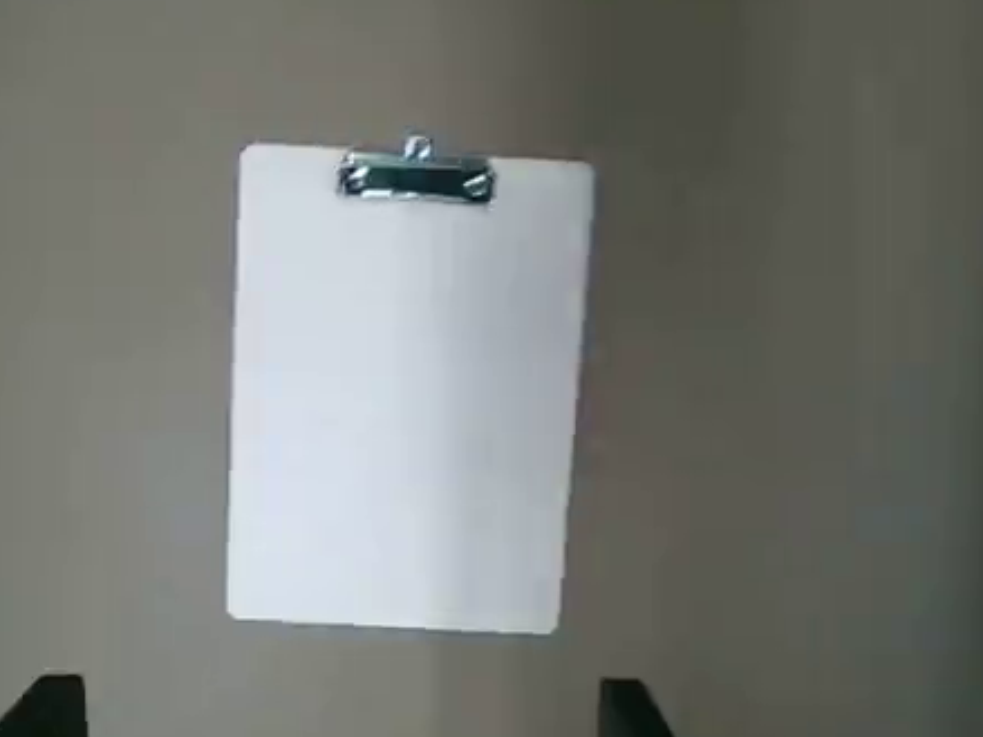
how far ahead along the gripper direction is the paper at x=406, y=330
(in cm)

41.0 cm from the fingertips.

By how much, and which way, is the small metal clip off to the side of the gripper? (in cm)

Estimate: 1.4 cm to the right.

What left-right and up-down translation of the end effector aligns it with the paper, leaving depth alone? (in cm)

You'd go 1.0 cm to the right and 5.1 cm up.

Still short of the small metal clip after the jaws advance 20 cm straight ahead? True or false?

true

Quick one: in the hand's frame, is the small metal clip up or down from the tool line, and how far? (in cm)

That's 14.7 cm up, gripper frame.

